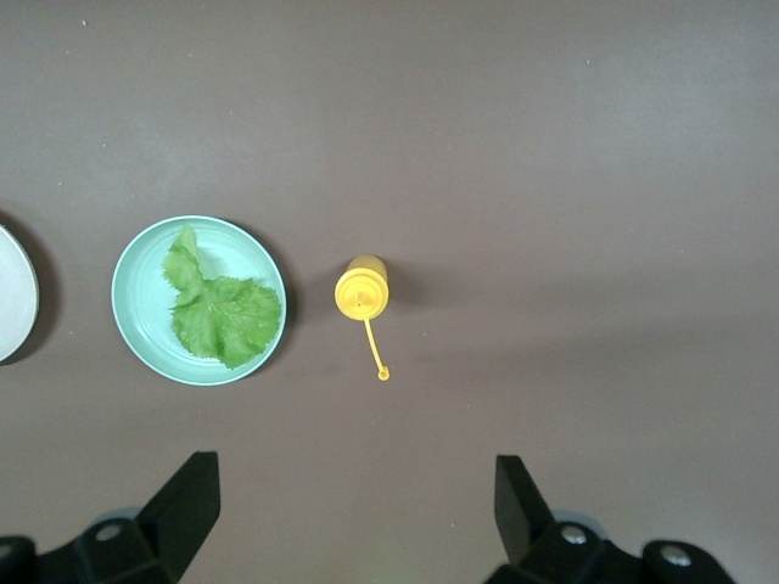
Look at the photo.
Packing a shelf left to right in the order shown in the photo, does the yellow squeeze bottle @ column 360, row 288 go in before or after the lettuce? After
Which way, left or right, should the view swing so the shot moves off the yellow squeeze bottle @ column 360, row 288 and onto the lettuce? Left
